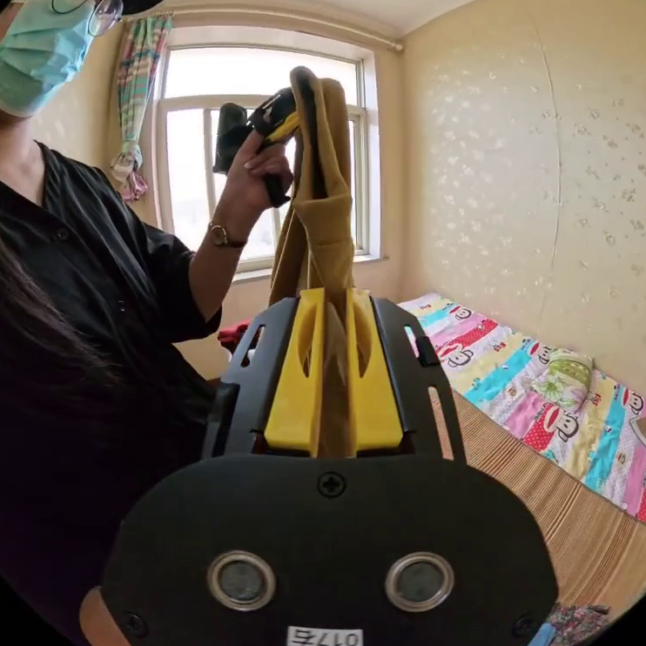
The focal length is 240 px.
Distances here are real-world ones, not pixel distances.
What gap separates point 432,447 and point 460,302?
2080 millimetres

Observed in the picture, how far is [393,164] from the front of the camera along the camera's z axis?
1919 millimetres

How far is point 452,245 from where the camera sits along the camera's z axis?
1761 millimetres

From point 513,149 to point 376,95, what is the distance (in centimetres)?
135.1

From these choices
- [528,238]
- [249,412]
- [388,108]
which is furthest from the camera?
[388,108]

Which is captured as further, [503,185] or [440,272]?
[440,272]

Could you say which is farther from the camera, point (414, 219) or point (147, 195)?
point (414, 219)

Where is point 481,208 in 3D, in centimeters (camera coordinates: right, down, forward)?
(113.7, -79.2, 139.6)

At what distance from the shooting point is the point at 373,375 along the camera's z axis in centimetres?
7.8

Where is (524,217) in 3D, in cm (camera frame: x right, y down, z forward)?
(126.2, -62.8, 111.5)

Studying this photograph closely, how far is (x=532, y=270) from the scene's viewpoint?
1165 millimetres

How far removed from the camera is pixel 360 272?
7.384 feet

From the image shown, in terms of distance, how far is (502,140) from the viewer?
103.9 centimetres

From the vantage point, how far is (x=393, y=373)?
78 millimetres

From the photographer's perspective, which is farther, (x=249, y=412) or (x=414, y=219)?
(x=414, y=219)

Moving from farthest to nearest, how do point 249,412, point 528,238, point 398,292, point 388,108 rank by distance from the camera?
point 398,292 → point 388,108 → point 528,238 → point 249,412

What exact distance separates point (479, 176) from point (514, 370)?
132.5cm

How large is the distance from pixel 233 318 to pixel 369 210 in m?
1.64

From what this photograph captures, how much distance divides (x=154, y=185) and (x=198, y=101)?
2.711 ft

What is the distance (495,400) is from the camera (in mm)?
915

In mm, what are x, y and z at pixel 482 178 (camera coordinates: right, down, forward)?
(1130, -989, 1305)

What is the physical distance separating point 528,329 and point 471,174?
116.7cm

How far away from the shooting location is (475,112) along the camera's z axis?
111.0cm
